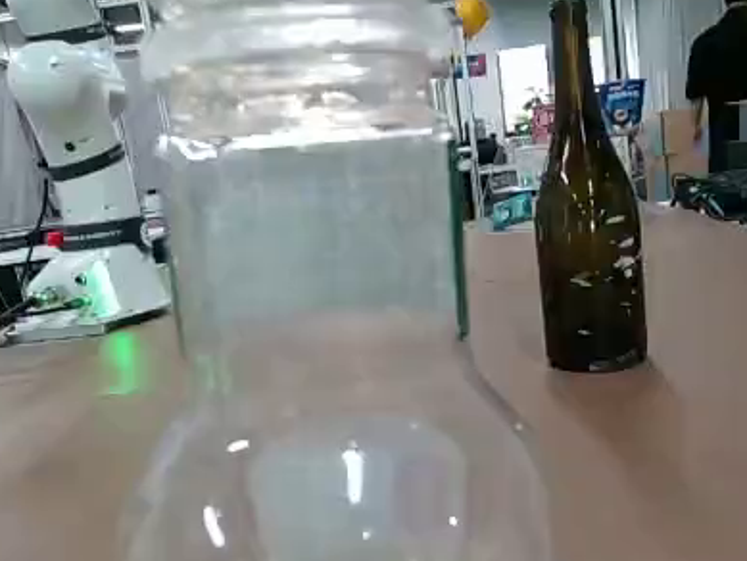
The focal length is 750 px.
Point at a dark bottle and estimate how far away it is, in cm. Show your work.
Pixel: (590, 239)
Endpoints: (541, 187), (631, 182)
Size in pixels = √((631 - 541)² + (187 - 182)²) = 90 px
Actual size ≈ 7.2 cm
Distance = focal length × actual size / size in pixels = 750 × 7.2 / 90 = 60.0 cm
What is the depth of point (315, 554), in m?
0.099
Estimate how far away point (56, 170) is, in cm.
103.6
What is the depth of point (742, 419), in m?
0.487
